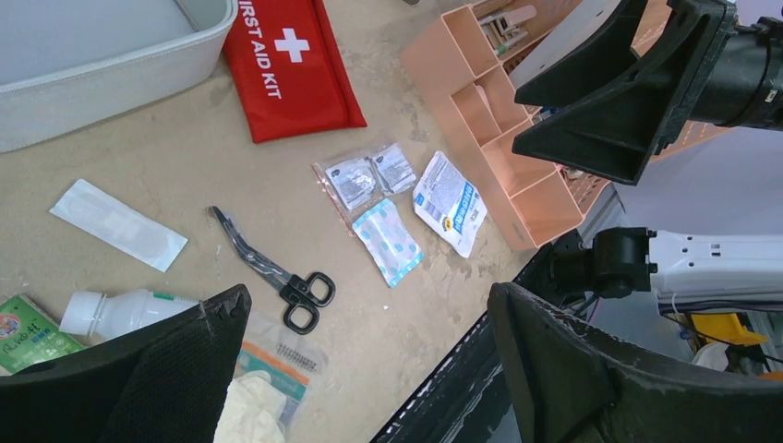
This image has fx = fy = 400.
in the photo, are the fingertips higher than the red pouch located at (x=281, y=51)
No.
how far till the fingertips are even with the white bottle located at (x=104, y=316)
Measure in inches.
In the gripper's forward direction, the gap from the tips to the white bottle located at (x=104, y=316) measures 2.1 inches.
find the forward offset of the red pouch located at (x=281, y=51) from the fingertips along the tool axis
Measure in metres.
The remaining forward travel before the fingers are even with the red pouch located at (x=281, y=51) is 0.323 metres.
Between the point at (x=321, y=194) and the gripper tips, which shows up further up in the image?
In the image, the point at (x=321, y=194) appears further up.
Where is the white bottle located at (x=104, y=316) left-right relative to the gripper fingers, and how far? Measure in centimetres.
In the left-right direction, the white bottle located at (x=104, y=316) is displaced from the claw by 19.1 centimetres to the left.
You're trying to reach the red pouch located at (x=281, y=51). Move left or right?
Compared with the jaws, the red pouch located at (x=281, y=51) is off to the left.
